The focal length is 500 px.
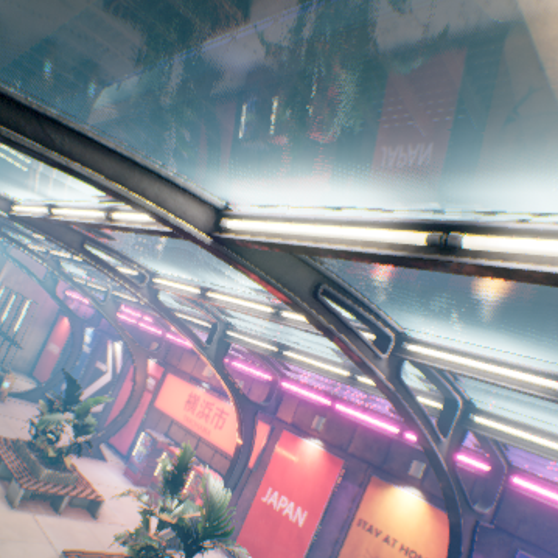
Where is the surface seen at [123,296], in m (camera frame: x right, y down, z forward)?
(-5.95, 0.72, 18.42)

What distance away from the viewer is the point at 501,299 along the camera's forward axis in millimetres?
35981

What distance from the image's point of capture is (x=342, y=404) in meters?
14.3

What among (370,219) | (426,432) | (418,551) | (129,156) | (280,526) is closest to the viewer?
(370,219)

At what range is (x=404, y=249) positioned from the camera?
3432mm

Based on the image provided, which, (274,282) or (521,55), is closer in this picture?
(274,282)

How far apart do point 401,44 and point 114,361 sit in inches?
740

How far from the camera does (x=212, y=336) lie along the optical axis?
14.0m

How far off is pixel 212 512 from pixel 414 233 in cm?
785

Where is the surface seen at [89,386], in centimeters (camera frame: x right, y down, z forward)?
(-1025, 583, 2536)

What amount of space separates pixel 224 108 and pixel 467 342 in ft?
78.8

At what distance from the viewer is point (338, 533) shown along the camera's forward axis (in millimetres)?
13614

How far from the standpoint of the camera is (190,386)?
65.4ft

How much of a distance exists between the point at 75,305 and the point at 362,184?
20444mm

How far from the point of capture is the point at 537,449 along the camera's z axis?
8200 millimetres

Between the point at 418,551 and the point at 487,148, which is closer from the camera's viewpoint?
the point at 418,551

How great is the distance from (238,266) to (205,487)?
5.96 m

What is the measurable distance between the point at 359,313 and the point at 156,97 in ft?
69.7

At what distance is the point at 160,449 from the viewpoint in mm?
18882

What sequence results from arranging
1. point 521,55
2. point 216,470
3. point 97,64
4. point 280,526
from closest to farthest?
point 521,55 → point 280,526 → point 216,470 → point 97,64

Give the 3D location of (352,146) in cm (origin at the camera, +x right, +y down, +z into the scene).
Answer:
(255, -468, 1935)

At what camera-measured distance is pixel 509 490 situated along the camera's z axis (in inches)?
459

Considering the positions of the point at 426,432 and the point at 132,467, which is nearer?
the point at 426,432
